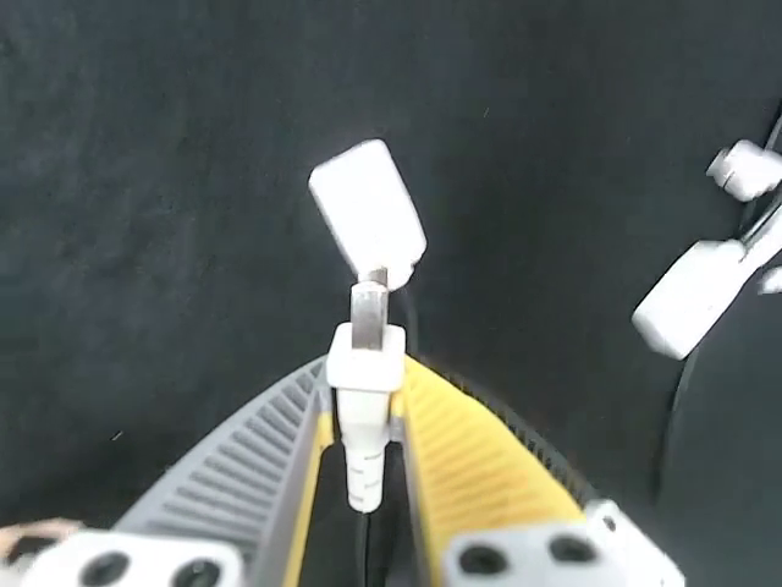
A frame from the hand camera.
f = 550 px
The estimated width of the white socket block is 1.4 inches.
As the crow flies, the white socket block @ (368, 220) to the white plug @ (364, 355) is 4.6 inches.
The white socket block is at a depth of 9.0 inches.
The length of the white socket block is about 2.4 inches.
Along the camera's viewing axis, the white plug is 4.7 inches out.
